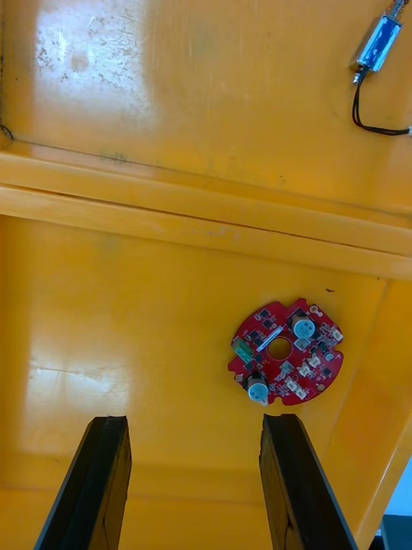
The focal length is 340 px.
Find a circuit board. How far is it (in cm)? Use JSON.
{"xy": [312, 359], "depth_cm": 27.4}
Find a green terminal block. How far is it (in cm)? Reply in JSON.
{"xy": [246, 354], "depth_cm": 26.2}
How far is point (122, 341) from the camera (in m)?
0.274
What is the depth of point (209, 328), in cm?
27.5
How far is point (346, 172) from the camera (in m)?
0.243
